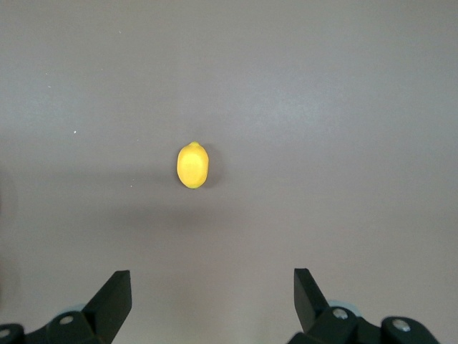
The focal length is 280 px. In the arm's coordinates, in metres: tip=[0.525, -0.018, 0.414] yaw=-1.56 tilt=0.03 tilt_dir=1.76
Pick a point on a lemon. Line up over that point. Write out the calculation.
Lemon: at (192, 165)
Going straight down, the gripper lands at: (229, 177)
Gap right in the image: about -0.070 m
Gap up in the image: about 0.031 m
Image right, in the arm's axes = (cos(yaw), sin(yaw)) = (cos(-1.56), sin(-1.56)) = (0.011, -1.000)
Image up, in the arm's axes = (-sin(yaw), cos(yaw)) = (1.000, 0.011)
Move = gap right * image right + gap up * image up = -0.070 * (0.011, -1.000) + 0.031 * (1.000, 0.011) = (0.030, 0.070) m
New position = tip + move = (0.525, -0.018) + (0.030, 0.070) = (0.555, 0.052) m
Length of the move = sqrt(0.030^2 + 0.070^2) = 0.076 m
Lined up already (within 0.02 m)? 0.076 >= 0.02, so no
